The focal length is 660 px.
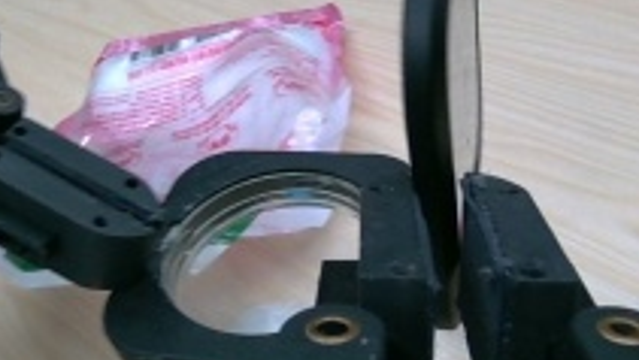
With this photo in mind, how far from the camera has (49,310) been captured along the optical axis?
278 mm

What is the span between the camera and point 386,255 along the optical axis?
8.1 cm

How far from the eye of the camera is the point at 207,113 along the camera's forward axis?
308 millimetres

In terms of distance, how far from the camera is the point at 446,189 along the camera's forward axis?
0.308 feet

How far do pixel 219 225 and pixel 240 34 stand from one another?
0.187 m

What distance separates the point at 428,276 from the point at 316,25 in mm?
334

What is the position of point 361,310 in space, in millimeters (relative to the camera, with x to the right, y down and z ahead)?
(5, 15, 73)

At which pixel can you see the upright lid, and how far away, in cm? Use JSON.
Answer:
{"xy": [440, 62], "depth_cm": 8.8}

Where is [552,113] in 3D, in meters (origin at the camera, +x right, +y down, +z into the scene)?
(0.119, -0.034, 0.326)

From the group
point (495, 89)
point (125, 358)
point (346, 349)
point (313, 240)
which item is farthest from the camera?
point (495, 89)

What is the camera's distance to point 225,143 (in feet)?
0.939

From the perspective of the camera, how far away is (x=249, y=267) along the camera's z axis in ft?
0.906

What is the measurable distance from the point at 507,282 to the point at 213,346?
87mm

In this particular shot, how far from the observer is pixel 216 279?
0.274 m

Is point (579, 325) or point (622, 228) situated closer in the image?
point (579, 325)

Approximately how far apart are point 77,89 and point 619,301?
1.066ft

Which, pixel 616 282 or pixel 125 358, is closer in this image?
pixel 125 358

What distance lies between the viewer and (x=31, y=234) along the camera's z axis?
0.150 m
